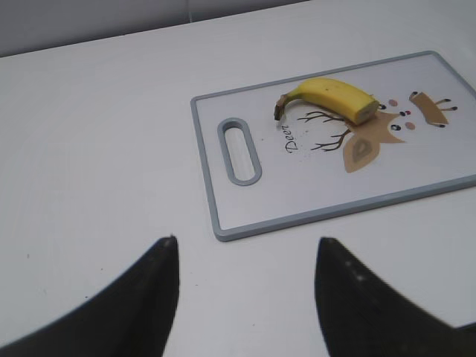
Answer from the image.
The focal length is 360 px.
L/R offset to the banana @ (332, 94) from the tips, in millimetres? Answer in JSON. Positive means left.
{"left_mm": -111}
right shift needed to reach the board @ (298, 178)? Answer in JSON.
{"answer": true}
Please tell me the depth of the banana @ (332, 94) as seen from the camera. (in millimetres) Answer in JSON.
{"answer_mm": 453}
